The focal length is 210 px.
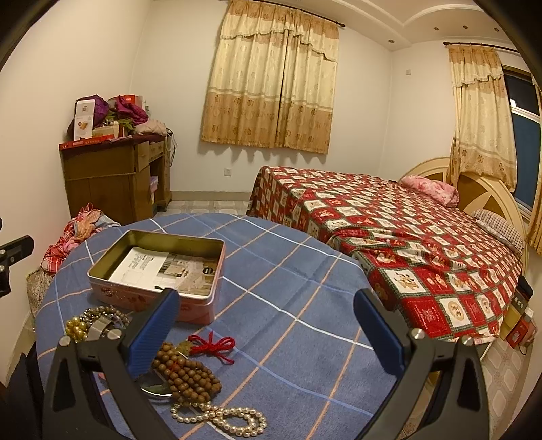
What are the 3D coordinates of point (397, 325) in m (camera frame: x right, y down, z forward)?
(0.056, 0.040, 0.068)

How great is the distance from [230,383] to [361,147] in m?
3.026

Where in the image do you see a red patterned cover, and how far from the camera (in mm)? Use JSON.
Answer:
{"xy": [389, 230], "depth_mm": 576}

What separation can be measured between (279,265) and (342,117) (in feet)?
8.574

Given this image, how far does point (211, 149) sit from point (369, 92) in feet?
7.515

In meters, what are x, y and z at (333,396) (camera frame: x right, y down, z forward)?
(0.075, 0.182, 0.164)

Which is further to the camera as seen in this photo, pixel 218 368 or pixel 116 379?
pixel 218 368

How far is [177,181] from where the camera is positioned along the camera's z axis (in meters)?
2.236

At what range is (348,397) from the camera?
0.525 feet

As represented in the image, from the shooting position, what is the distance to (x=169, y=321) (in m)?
0.090

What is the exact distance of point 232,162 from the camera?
7.527 ft

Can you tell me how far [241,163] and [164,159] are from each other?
2.974 feet

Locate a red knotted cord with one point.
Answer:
(216,345)

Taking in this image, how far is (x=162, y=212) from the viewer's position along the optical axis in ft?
6.427

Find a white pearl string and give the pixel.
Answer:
(220, 418)

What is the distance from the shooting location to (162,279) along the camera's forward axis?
30.9cm

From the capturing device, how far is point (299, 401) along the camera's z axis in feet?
0.527

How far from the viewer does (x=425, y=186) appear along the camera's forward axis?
1518 mm

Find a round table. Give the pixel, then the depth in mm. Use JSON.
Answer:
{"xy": [288, 270], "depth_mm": 377}

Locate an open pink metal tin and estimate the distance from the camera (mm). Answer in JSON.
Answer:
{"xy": [127, 297], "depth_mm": 227}

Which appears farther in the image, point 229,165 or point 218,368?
point 229,165
